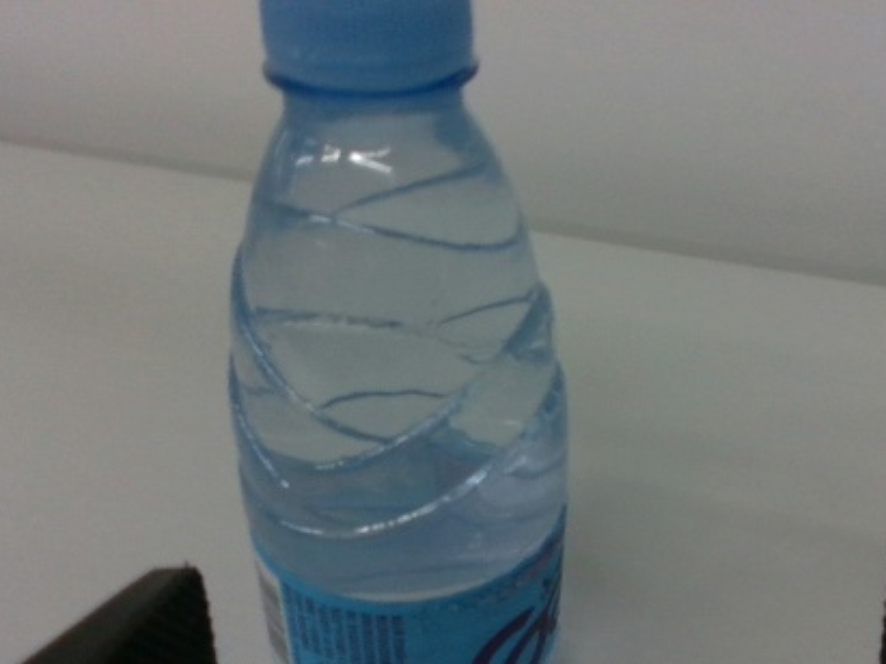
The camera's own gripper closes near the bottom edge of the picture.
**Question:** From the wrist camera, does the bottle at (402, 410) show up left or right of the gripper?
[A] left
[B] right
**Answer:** A

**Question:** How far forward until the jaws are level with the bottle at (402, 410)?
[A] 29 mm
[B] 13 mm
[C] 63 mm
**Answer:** C

